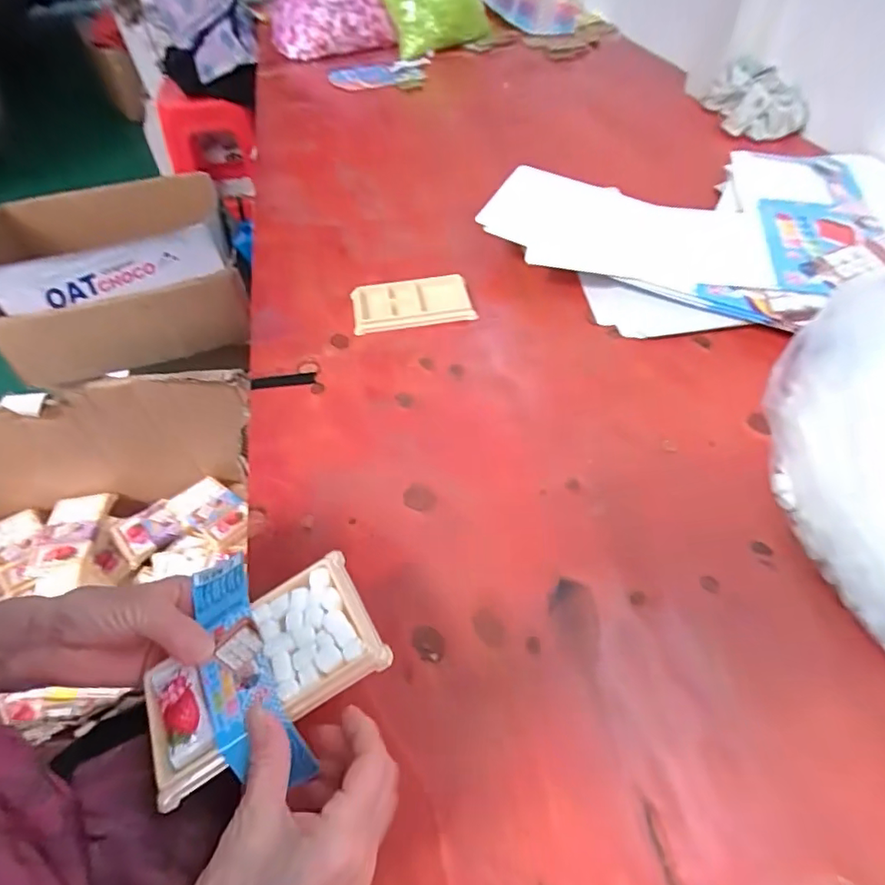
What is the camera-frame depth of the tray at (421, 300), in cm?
61.0
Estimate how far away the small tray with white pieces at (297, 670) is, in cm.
29.9
